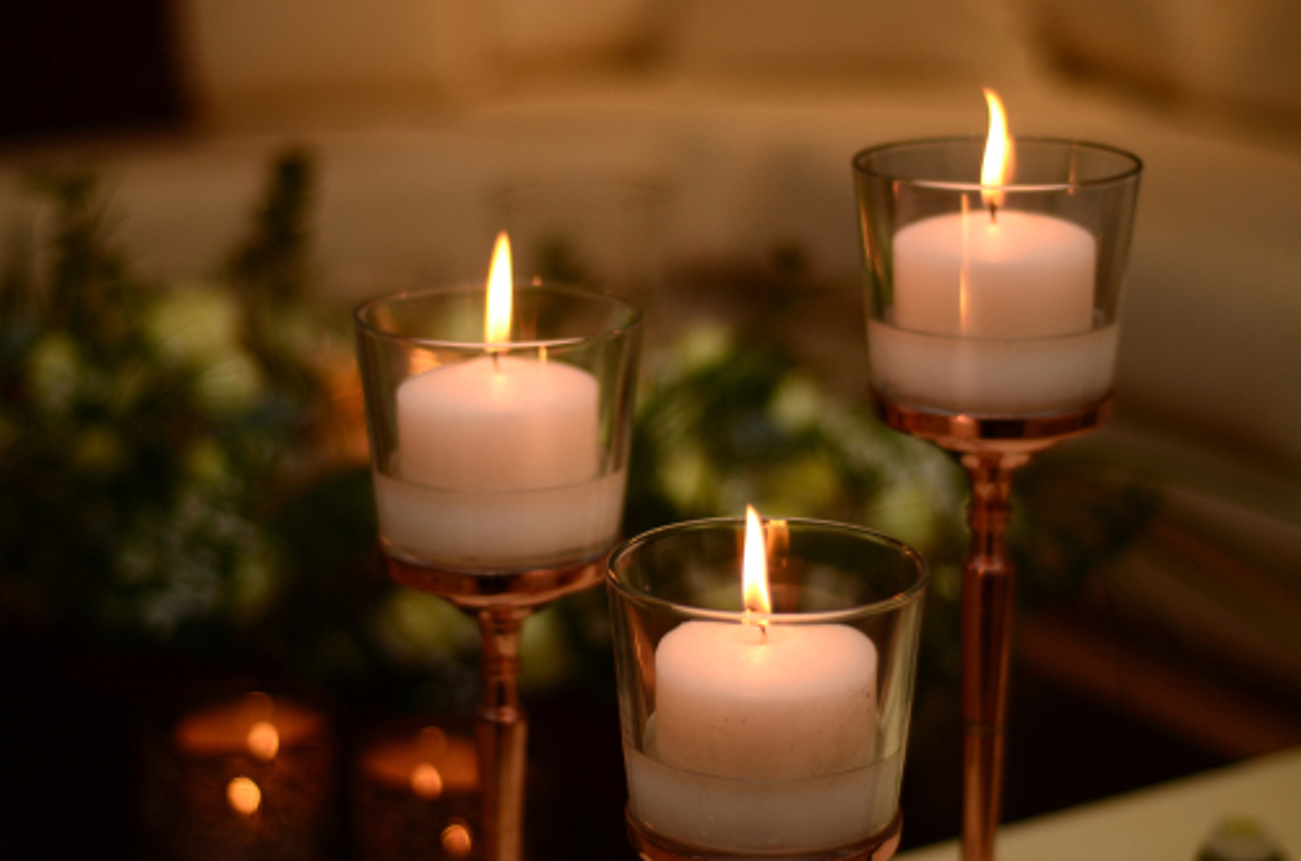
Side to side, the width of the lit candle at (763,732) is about 0.057 m.
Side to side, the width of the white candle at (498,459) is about 0.057 m.
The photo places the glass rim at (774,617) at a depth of 0.517 m.
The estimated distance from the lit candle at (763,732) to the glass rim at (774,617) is 0.034 m.
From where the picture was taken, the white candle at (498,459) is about 0.596 m away.
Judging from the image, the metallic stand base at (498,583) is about 0.052 m long.
